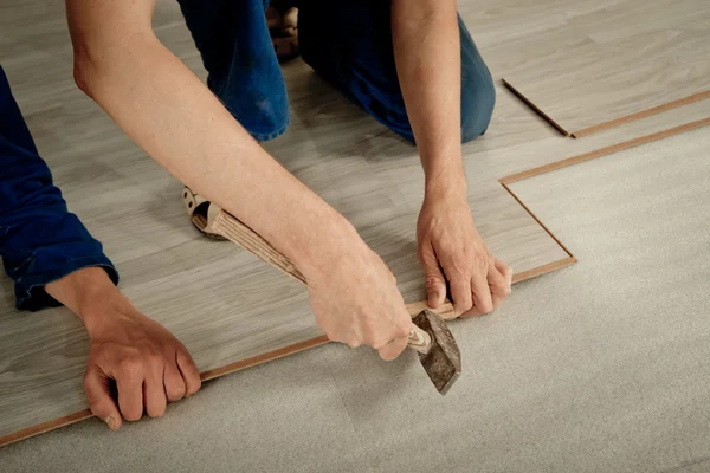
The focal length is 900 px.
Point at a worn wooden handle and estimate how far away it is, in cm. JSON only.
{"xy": [288, 267], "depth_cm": 82.2}
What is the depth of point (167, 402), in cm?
98.8
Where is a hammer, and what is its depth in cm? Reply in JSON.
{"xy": [423, 324], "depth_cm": 94.9}
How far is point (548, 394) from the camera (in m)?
0.958
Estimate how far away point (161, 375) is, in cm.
97.1
